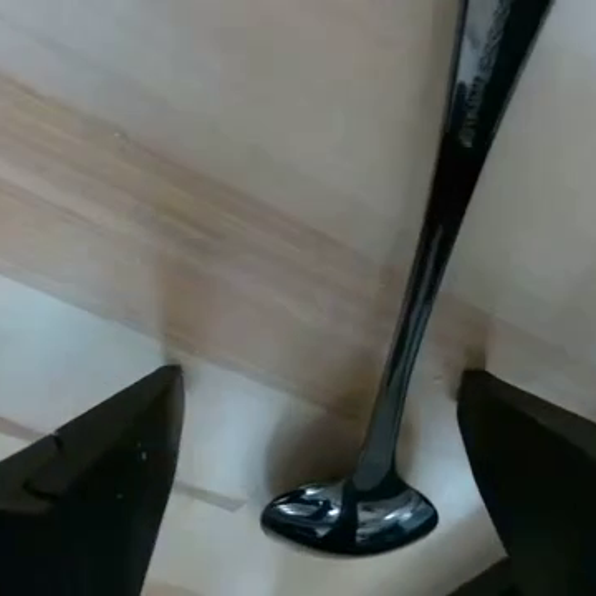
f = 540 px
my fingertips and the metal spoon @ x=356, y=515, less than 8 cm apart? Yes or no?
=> Yes.
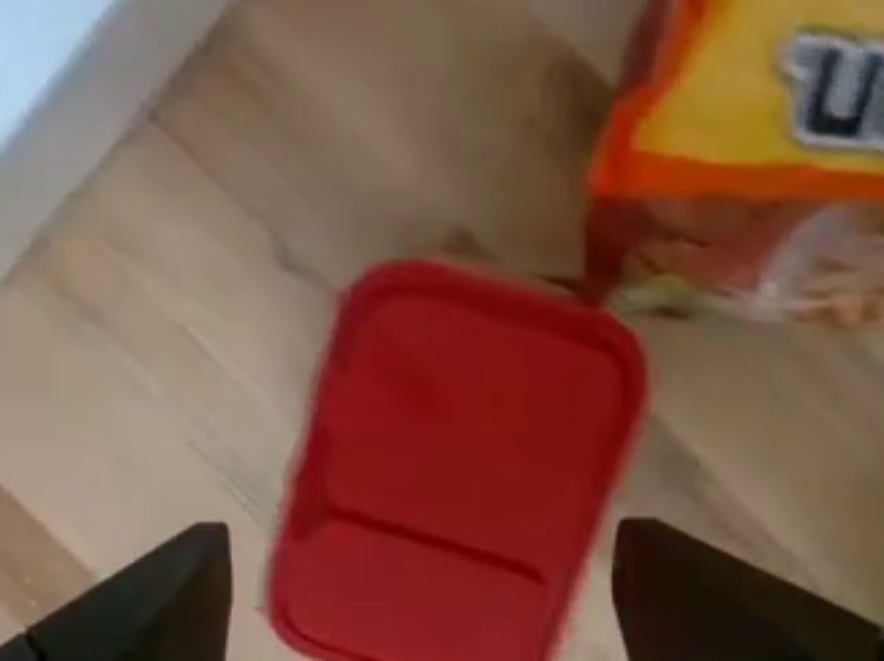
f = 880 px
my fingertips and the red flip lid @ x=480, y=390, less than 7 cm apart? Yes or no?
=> Yes.
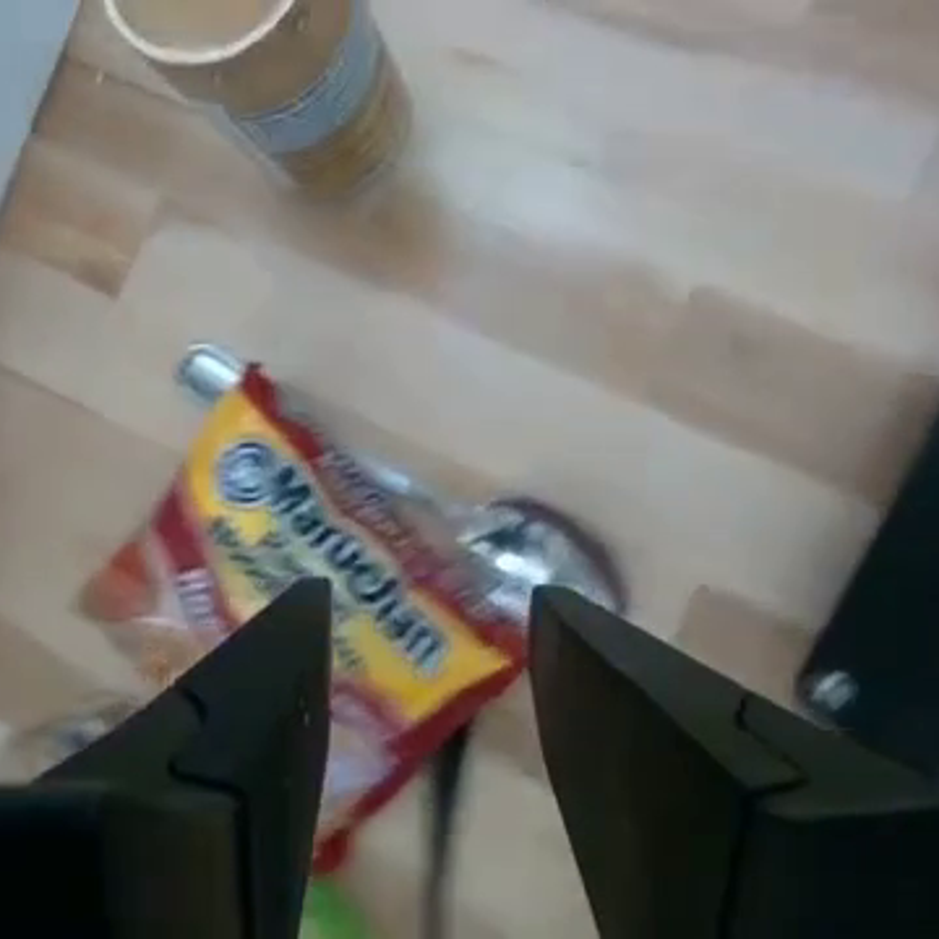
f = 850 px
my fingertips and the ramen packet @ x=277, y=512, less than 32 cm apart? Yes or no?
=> Yes.
